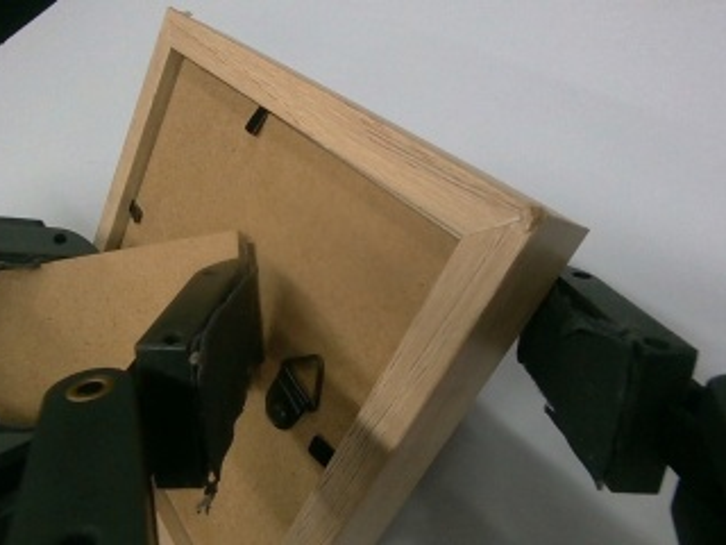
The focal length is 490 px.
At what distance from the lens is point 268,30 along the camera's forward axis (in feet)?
0.907

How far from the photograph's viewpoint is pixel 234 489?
0.115m

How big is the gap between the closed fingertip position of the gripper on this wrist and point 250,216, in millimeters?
36

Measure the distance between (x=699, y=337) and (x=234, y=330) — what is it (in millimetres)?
125

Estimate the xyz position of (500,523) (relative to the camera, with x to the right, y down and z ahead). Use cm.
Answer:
(3.5, 6.4, 12.7)

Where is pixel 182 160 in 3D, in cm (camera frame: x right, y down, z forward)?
(-4.9, -3.0, 13.1)

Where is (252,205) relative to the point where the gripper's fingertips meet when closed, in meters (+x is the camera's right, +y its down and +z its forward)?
(-0.029, -0.022, 0.002)

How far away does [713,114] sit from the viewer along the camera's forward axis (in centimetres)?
17.0

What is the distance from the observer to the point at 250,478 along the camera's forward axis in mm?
112

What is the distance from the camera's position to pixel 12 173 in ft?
0.911

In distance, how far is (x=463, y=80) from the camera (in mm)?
212

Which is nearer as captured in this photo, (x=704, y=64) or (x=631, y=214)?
(x=631, y=214)

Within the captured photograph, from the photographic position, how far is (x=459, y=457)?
137 millimetres

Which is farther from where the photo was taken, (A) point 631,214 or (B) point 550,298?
(A) point 631,214

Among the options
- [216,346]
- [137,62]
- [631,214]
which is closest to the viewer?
[216,346]

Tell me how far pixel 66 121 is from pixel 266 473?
277 mm

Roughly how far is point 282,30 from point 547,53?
0.477 ft

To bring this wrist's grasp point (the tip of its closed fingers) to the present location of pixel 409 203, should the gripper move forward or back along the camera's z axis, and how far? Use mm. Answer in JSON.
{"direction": "back", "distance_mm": 23}

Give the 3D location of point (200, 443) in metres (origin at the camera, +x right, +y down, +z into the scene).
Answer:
(-0.022, 0.023, 0.065)

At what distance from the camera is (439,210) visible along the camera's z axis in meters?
0.086

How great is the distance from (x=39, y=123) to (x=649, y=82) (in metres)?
0.329

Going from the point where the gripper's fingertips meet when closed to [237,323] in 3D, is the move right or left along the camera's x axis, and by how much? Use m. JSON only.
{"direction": "left", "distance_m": 0.024}

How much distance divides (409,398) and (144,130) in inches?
4.17

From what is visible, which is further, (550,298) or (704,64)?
(704,64)

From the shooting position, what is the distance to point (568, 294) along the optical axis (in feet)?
0.277

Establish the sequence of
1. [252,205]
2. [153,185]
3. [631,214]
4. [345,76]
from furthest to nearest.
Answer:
[345,76], [631,214], [153,185], [252,205]

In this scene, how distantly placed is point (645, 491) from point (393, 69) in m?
0.202
